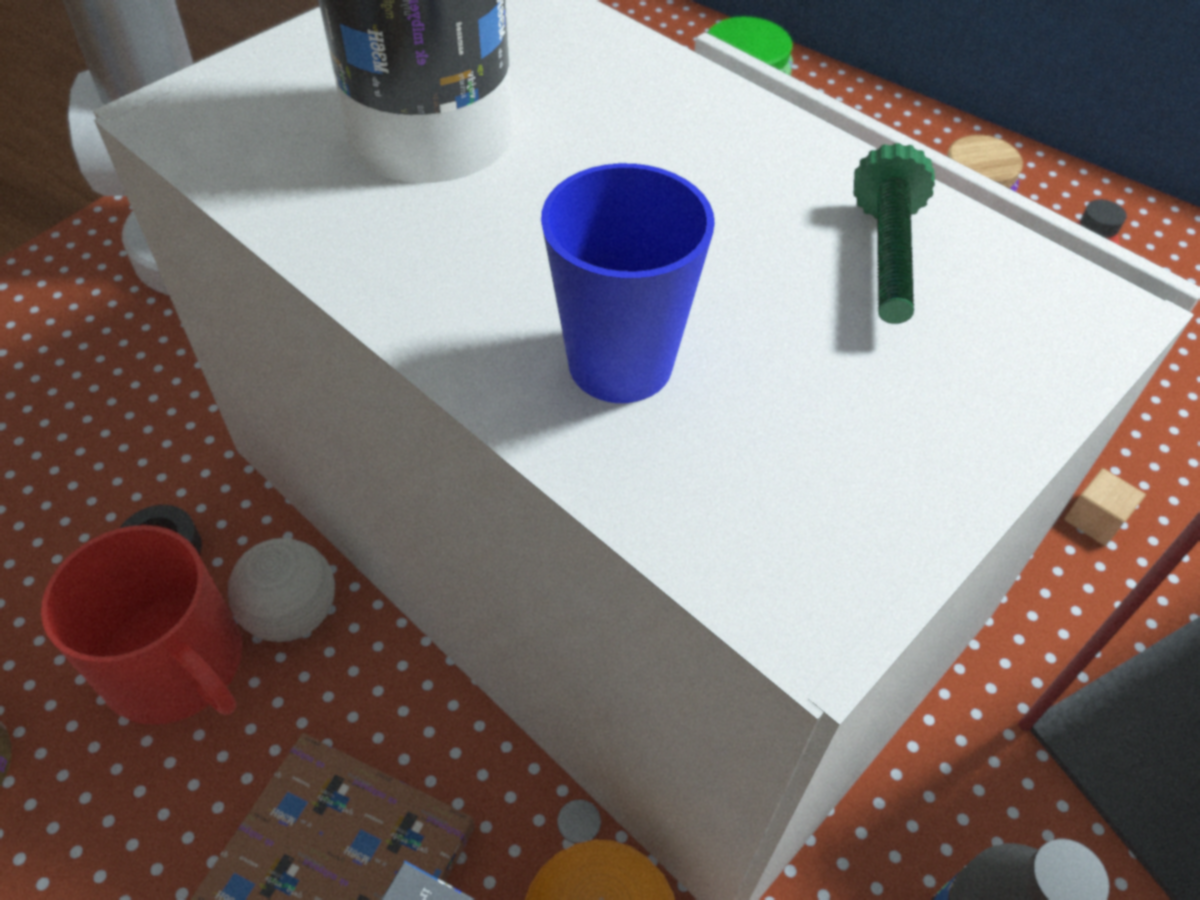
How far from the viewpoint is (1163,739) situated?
65.0cm

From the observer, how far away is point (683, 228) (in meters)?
0.41

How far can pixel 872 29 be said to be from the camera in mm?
1070

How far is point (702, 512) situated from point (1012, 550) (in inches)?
7.00

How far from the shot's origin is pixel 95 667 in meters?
0.59

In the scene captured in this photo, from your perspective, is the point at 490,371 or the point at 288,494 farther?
the point at 288,494

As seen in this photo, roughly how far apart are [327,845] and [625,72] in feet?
1.55

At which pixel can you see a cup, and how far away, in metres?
(617, 307), 0.381 metres

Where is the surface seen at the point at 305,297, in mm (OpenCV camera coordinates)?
(-136, -70, 475)

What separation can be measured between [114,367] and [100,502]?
135mm

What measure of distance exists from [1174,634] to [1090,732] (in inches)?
4.09

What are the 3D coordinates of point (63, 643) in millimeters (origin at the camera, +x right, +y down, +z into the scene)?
(-316, 114, 605)

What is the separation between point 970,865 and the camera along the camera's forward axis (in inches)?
19.04

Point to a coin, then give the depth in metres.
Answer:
(579, 821), 0.617 metres

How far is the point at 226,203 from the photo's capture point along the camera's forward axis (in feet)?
1.68

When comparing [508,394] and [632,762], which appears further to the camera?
[632,762]

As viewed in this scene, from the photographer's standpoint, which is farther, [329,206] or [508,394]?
[329,206]

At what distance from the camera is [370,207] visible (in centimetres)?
51.1

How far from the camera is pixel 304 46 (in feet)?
1.96
